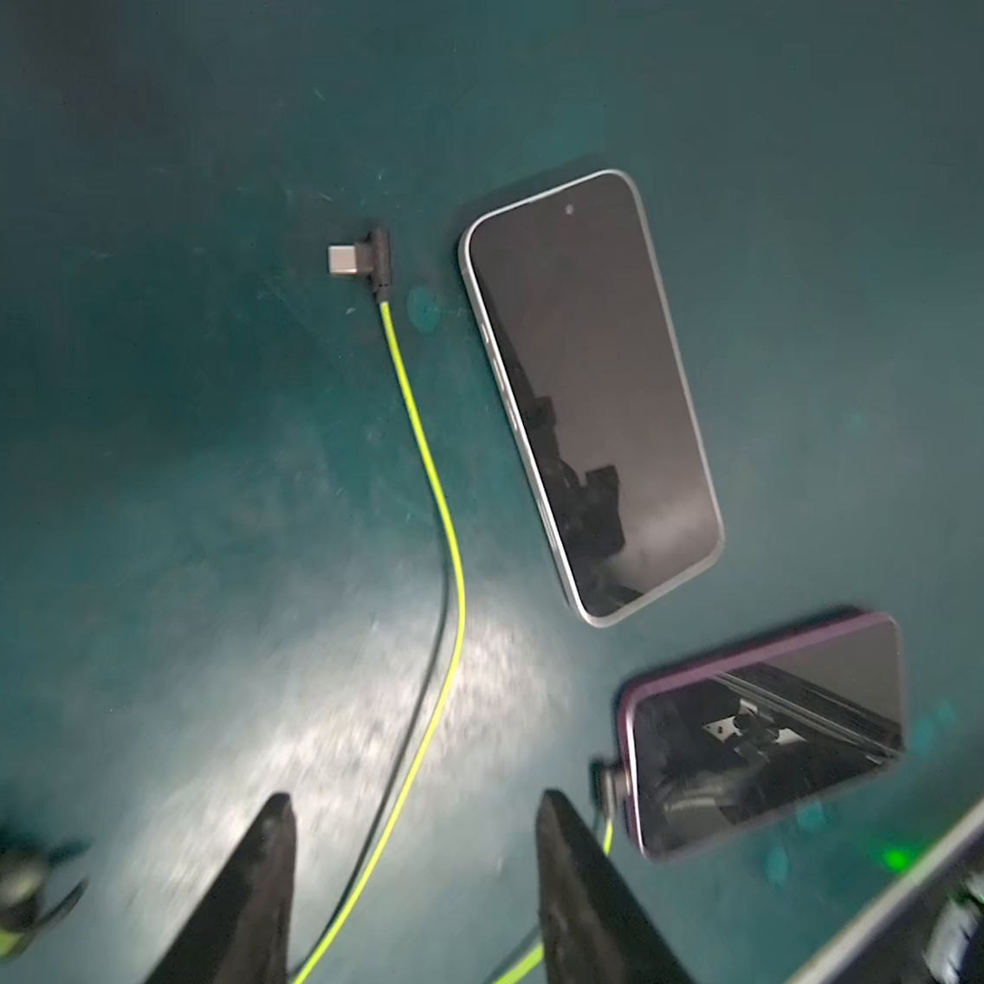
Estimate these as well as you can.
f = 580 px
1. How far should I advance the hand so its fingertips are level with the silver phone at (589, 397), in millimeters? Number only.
145
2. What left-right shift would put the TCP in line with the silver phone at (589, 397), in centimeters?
right: 6.4
